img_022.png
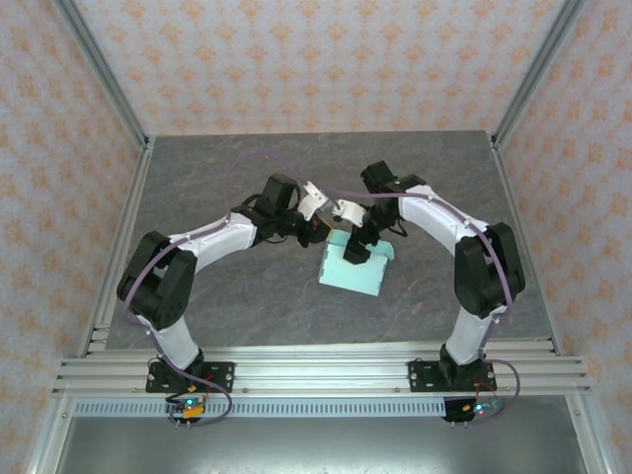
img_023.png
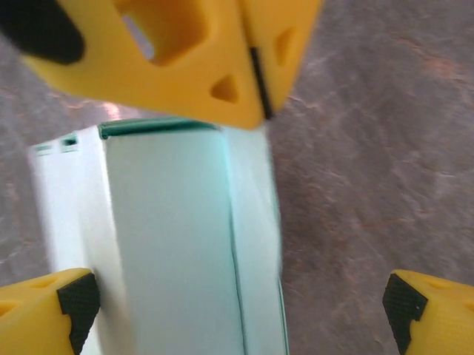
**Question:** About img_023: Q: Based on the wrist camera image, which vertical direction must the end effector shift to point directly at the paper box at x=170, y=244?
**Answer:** Up.

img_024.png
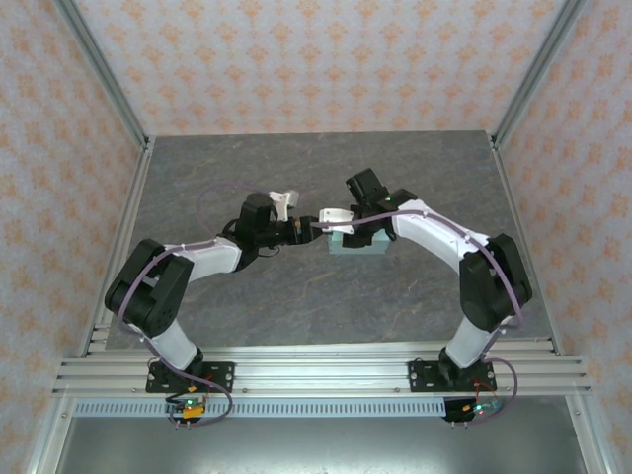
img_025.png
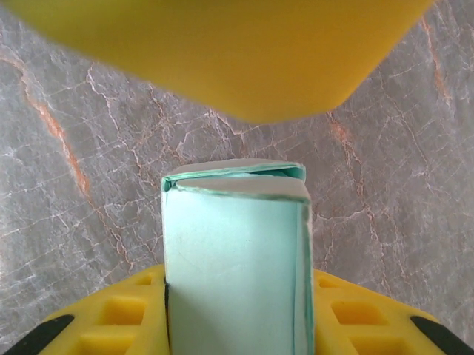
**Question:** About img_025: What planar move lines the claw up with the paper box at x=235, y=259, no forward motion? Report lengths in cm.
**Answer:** Left by 0.1 centimeters and up by 2.1 centimeters.

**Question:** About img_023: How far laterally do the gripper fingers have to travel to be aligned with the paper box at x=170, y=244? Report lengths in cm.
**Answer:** Left by 2.3 centimeters.

